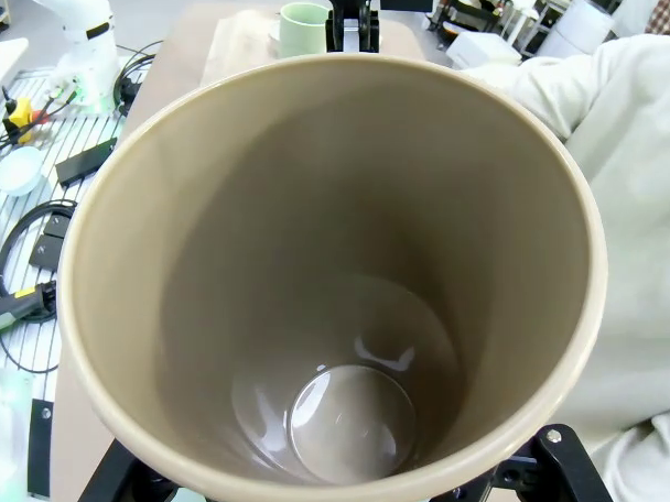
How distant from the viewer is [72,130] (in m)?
0.731

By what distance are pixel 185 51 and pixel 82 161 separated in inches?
12.07

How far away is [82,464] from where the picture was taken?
330 millimetres

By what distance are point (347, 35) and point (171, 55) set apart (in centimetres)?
65.7

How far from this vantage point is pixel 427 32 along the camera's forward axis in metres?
2.725

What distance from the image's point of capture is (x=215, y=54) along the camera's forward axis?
0.707 m

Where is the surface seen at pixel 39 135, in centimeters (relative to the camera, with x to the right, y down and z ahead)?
(-67.4, -26.4, 70.8)

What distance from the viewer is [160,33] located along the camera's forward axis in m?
2.114

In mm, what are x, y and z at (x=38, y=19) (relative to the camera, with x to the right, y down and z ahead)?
(-2306, -1801, 2087)

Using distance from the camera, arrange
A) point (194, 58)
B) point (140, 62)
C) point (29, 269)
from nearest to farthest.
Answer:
point (29, 269) → point (194, 58) → point (140, 62)

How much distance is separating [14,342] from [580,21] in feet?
10.521

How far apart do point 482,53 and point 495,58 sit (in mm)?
94

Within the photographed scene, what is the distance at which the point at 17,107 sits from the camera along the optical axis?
2.098ft

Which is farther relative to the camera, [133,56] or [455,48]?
[455,48]

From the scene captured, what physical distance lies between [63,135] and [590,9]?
2.927m

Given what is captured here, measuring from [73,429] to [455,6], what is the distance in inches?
118.26

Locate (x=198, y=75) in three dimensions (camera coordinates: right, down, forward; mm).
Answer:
(-256, -330, 672)

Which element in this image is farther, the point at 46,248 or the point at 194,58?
the point at 194,58

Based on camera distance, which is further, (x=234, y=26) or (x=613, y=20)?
(x=613, y=20)

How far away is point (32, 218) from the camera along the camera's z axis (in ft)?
1.980

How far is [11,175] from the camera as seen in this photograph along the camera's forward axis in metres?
0.594

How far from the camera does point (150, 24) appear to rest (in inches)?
84.87

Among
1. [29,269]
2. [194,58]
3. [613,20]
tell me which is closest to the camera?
[29,269]
